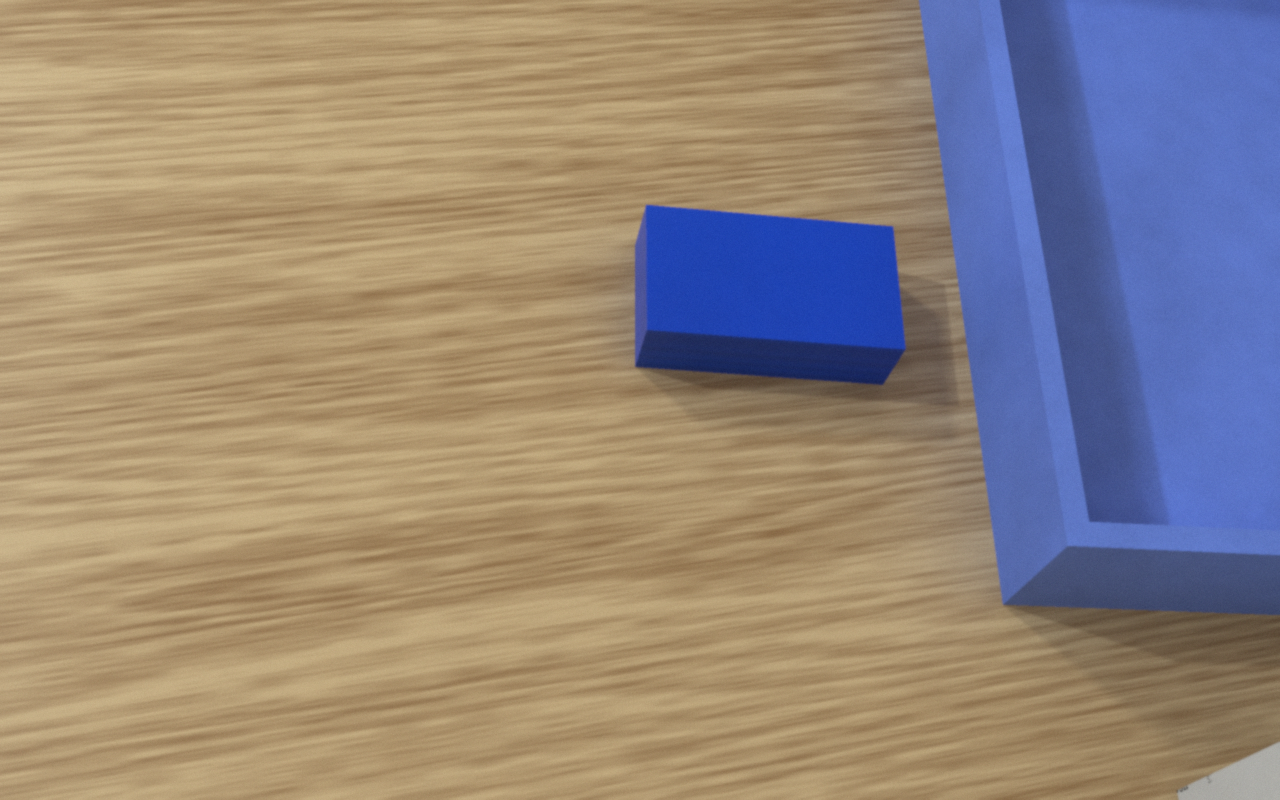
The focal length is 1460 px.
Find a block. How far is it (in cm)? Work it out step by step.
Pixel: (766, 296)
Opposite edges: (635, 285), (900, 304)
Apparent size = √((900 − 635)² + (304 − 285)²) = 266 px
Actual size ≈ 7.6 cm
Depth = focal length × actual size / apparent size = 1460 × 7.6 / 266 = 41.7 cm
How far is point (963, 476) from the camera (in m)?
0.42
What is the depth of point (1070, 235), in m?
0.47
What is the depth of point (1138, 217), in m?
0.47
